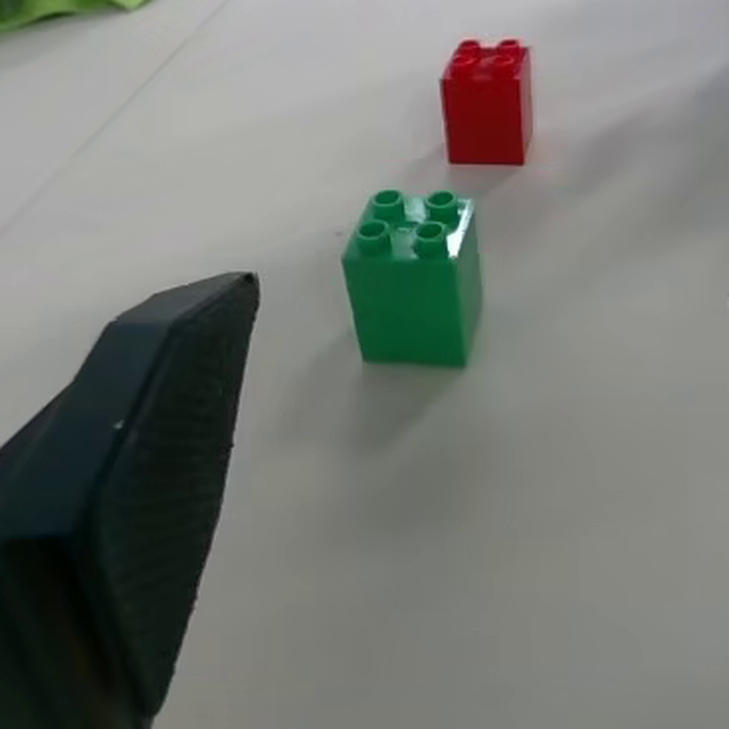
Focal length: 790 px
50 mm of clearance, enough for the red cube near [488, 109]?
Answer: Yes.
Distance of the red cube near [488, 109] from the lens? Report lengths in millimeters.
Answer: Roughly 309 mm.
